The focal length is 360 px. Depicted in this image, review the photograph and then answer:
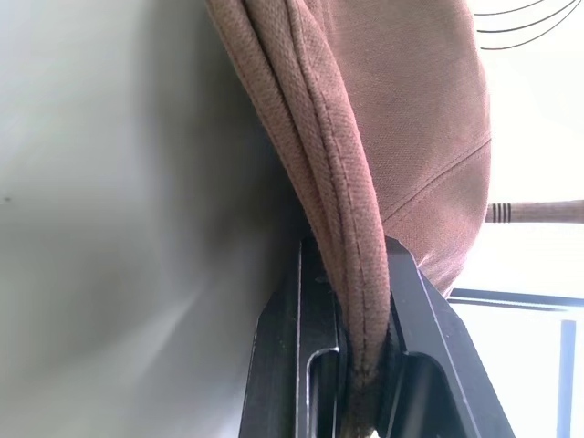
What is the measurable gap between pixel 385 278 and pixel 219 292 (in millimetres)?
43

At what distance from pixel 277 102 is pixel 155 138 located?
0.03 m

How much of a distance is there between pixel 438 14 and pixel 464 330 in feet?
0.36

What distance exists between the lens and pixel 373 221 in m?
0.06

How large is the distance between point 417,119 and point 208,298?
8.3 centimetres

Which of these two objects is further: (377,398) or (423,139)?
(423,139)

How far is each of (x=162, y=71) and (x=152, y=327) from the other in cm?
5.4

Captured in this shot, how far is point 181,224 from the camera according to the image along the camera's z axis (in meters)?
0.08

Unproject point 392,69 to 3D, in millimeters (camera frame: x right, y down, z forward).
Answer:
(33, -47, 112)

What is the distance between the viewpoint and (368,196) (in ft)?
0.20

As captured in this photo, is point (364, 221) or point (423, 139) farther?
point (423, 139)

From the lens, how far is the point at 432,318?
0.199ft

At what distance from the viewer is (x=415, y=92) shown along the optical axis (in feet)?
0.38

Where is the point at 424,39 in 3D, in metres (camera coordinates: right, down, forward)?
(0.045, -0.059, 0.118)

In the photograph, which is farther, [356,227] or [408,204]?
[408,204]

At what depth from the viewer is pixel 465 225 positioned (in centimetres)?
12.9

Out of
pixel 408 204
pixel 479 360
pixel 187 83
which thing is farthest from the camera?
pixel 408 204

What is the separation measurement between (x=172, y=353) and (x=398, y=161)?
0.263ft

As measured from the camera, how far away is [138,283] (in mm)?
74

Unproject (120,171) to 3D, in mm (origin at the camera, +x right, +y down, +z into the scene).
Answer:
(-33, -9, 70)

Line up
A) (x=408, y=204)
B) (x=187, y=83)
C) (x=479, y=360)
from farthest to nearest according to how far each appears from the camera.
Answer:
(x=408, y=204)
(x=187, y=83)
(x=479, y=360)

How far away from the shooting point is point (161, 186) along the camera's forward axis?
0.247 feet

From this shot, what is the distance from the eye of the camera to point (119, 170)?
0.230ft
